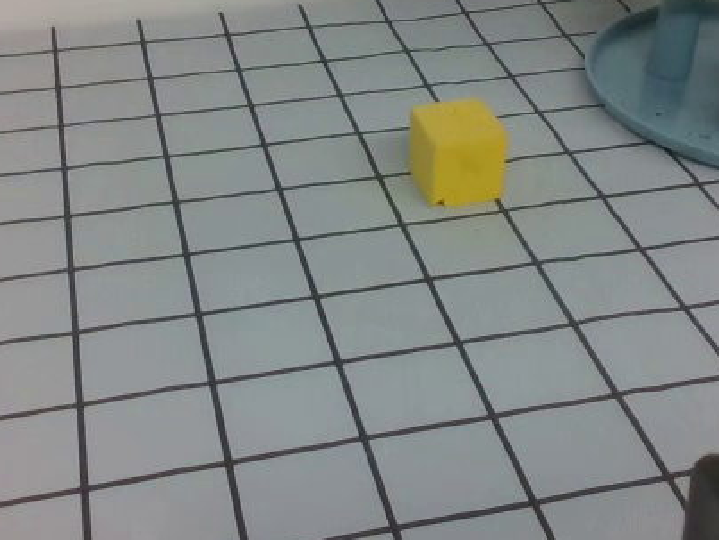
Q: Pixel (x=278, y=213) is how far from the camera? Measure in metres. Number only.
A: 0.489
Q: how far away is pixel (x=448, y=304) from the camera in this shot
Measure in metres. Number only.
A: 0.441
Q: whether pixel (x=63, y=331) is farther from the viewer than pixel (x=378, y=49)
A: No.
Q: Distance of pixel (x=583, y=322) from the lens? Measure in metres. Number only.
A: 0.434
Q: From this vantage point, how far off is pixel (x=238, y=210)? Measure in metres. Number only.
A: 0.491
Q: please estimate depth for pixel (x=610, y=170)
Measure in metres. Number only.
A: 0.523
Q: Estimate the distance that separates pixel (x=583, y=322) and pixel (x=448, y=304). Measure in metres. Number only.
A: 0.054
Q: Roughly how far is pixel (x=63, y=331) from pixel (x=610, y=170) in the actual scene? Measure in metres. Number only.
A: 0.266
